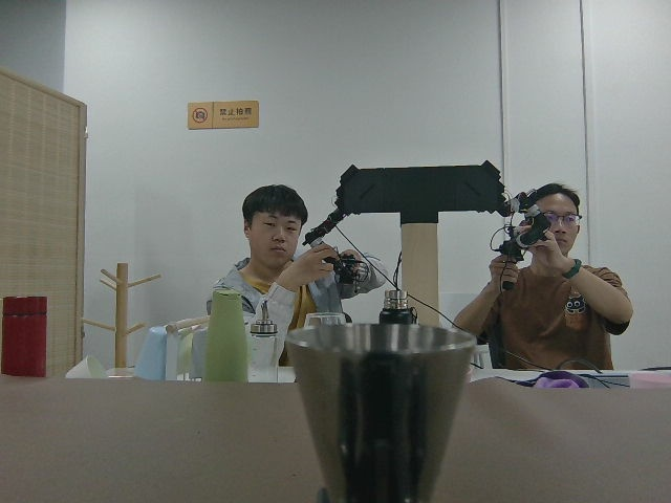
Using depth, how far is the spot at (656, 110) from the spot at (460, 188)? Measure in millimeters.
Best guess: 1906 mm.
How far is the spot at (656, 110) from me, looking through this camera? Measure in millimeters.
Looks like 2509 mm.
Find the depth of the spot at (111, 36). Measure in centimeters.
The depth is 278.9 cm.
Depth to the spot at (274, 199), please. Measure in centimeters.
Estimated at 157.4 cm.
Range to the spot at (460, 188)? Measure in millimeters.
Around 1273 mm.
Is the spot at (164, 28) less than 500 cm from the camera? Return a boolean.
True
